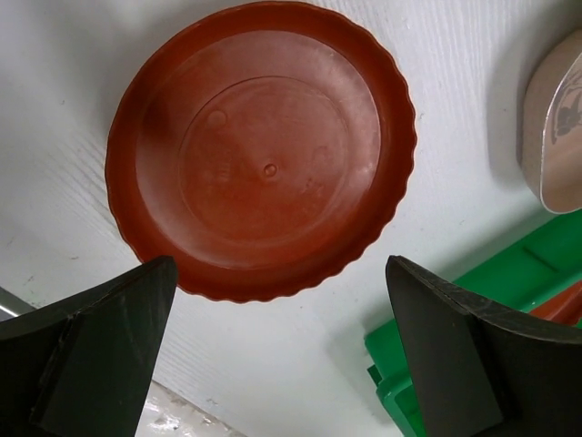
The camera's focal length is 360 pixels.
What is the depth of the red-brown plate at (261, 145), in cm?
21.1
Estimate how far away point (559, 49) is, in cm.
21.7
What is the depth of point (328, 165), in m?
0.219
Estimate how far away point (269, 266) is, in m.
0.244
